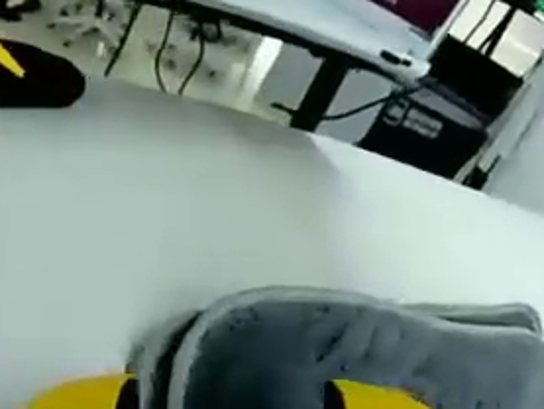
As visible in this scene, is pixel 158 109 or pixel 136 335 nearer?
pixel 136 335

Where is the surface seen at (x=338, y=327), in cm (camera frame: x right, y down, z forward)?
(2.9, 5.2, 17.0)

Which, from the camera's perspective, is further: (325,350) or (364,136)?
(364,136)

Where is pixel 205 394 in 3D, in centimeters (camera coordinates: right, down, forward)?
(-2.2, 6.6, 13.2)

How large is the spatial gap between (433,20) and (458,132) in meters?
2.32

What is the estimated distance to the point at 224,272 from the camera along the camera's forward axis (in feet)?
0.71

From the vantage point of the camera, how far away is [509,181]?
2.41 meters

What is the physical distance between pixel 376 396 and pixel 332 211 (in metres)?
0.24

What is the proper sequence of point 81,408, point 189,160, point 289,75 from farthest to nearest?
point 289,75, point 189,160, point 81,408

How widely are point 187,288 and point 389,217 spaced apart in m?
0.24

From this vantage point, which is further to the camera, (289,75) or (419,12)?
(289,75)

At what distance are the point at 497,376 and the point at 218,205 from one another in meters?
0.22

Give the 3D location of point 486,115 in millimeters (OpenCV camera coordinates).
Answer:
(1405, -561, 2408)

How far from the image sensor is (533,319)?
0.972 ft

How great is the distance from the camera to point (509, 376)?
23.6cm

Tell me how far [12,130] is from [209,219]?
0.450ft

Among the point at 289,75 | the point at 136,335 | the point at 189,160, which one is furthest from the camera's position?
the point at 289,75

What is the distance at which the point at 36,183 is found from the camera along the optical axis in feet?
0.64

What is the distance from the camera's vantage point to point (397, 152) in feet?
7.60

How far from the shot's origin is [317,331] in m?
0.17

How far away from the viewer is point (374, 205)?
0.38m

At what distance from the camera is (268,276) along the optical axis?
23.1cm

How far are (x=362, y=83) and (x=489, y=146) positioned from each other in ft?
3.02
